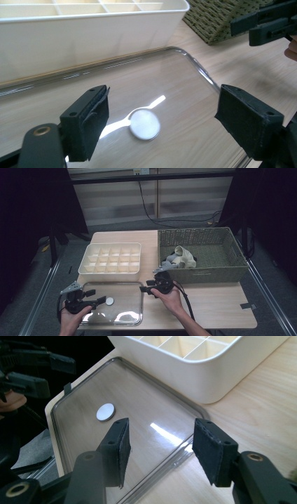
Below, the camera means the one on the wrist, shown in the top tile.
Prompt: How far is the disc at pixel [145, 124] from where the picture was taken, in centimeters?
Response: approximately 17.6 centimeters

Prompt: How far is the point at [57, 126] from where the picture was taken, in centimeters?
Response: approximately 6.4 centimeters

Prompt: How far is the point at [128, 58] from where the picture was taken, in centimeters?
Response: approximately 23.2 centimeters

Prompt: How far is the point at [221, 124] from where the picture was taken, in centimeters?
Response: approximately 21.5 centimeters

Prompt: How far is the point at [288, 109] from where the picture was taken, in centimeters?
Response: approximately 28.6 centimeters

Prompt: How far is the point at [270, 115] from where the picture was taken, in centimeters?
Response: approximately 6.3 centimeters

